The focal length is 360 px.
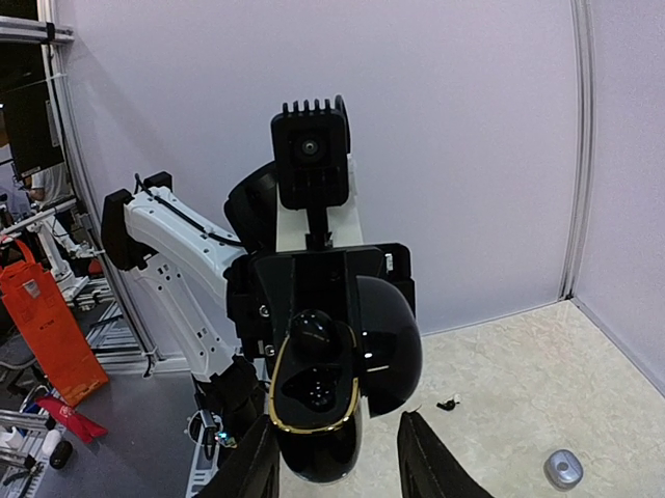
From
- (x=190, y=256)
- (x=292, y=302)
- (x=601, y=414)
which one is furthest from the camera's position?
(x=601, y=414)

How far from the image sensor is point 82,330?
89.2 centimetres

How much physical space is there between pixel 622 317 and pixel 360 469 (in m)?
0.613

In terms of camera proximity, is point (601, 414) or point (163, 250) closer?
point (163, 250)

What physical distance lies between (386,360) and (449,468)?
29 mm

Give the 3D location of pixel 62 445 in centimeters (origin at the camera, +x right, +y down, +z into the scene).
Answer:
(-53.2, 38.9, 47.6)

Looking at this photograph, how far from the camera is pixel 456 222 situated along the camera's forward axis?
0.675m

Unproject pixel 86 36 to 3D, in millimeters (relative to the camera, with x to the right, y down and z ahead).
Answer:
(-453, -387, 459)

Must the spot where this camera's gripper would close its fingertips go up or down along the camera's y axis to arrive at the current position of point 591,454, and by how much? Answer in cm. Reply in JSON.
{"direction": "down", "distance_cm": 26.3}

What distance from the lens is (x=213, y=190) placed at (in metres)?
0.610

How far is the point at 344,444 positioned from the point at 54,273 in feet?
4.560

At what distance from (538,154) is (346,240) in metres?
0.620

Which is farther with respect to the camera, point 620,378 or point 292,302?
point 620,378

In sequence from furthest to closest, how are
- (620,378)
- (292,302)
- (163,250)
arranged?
(620,378) > (163,250) > (292,302)

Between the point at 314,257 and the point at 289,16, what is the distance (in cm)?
50.5

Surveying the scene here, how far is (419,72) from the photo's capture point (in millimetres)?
550

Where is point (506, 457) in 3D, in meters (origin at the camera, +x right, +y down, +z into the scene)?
(0.258, 0.313, 0.423)

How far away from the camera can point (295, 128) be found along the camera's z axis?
0.158 m

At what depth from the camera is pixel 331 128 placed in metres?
0.159

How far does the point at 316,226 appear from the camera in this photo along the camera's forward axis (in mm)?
196

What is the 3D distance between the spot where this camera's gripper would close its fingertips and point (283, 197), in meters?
0.117

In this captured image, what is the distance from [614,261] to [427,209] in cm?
43.6

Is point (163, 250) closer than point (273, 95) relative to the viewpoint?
Yes

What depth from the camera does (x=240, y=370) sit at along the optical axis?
0.499 m

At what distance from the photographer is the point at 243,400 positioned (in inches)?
19.67

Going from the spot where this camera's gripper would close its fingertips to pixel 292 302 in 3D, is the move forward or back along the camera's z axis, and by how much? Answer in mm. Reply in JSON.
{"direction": "forward", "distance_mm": 52}

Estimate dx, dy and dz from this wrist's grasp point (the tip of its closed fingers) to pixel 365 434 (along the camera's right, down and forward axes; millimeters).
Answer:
(49, 249, 424)
